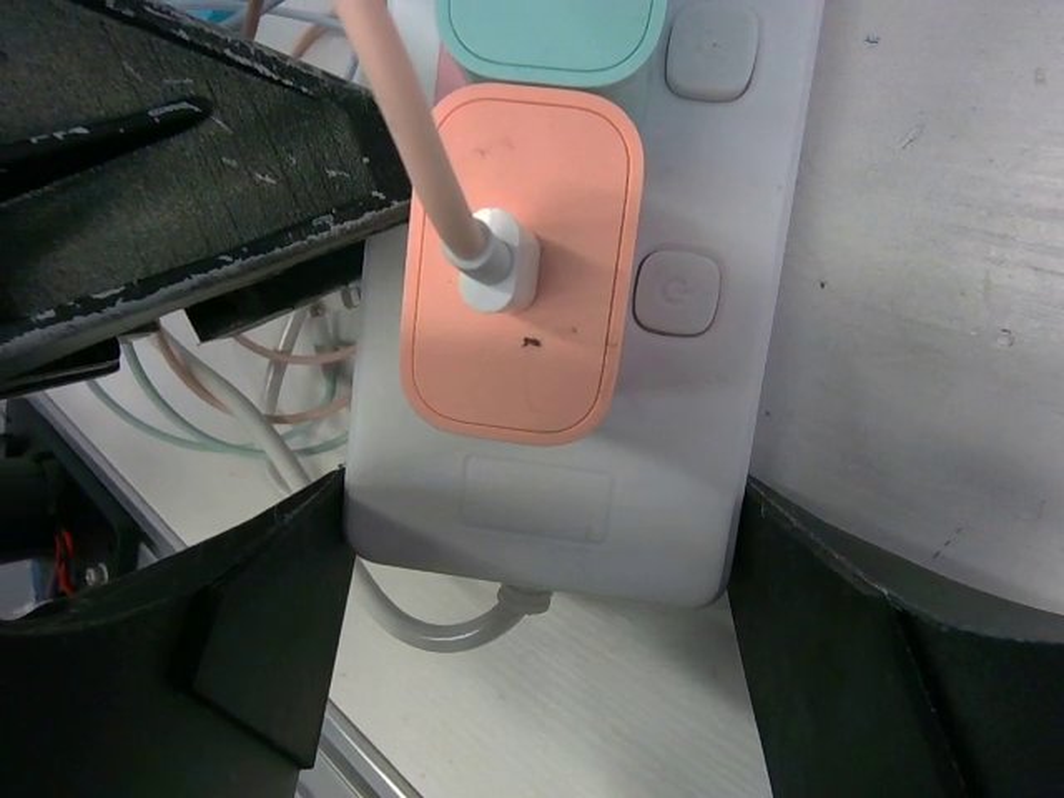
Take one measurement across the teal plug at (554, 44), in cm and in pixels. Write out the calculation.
Real size ≈ 3.2 cm
Edges: (444, 44), (655, 44)
Size in pixels = 655 − 444 = 211 px
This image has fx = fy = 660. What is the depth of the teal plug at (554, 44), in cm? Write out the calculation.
Distance from the camera = focal length × real size / size in pixels = 660 × 3.2 / 211 = 10.0 cm
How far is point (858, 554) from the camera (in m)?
0.094
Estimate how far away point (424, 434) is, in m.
0.126
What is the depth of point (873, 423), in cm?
13.2
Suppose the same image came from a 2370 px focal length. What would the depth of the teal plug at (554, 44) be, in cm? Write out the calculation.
Distance from the camera = focal length × real size / size in pixels = 2370 × 3.2 / 211 = 35.9 cm
